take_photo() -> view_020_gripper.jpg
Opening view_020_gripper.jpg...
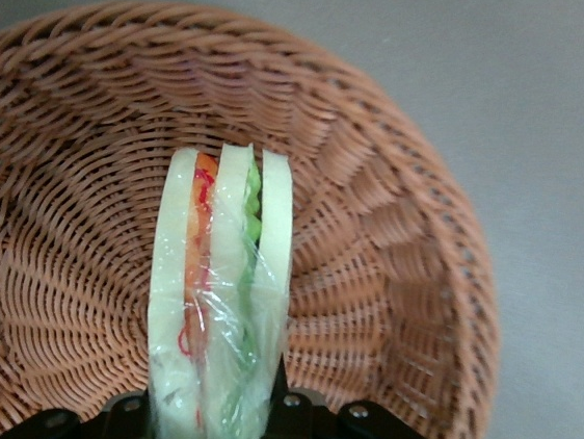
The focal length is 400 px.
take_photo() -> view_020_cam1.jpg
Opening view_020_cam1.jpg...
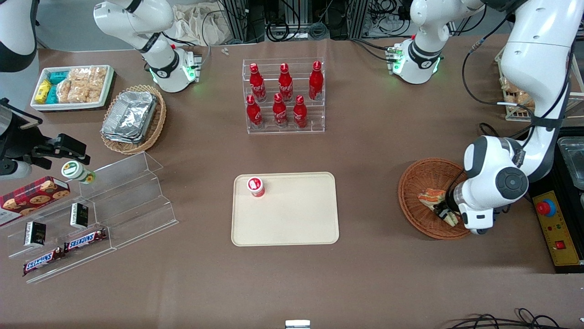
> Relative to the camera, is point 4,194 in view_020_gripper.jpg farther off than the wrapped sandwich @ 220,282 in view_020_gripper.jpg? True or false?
True
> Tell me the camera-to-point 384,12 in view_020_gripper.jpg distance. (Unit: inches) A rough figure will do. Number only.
8
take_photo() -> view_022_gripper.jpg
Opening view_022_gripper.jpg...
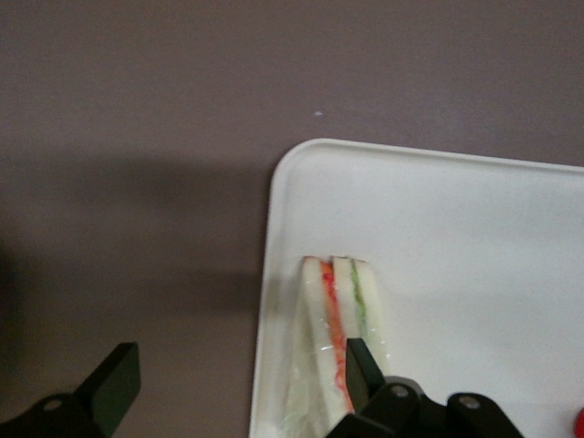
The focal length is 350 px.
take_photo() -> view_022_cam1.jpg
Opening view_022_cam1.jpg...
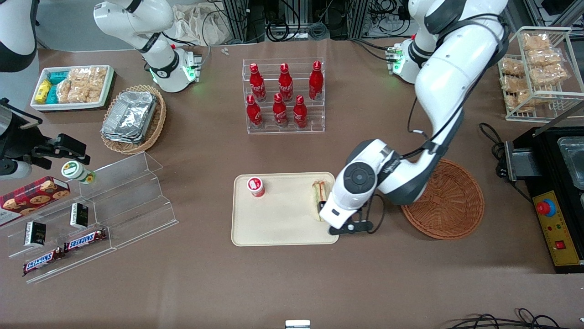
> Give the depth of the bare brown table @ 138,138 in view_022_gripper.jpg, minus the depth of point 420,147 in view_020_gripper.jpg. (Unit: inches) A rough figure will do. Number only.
3
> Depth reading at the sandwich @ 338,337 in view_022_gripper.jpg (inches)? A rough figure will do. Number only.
9
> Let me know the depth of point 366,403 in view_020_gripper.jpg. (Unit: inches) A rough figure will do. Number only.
4
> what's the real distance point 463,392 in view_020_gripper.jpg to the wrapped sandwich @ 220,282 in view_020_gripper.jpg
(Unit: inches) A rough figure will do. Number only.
5
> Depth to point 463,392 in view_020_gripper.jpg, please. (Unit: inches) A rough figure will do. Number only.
7
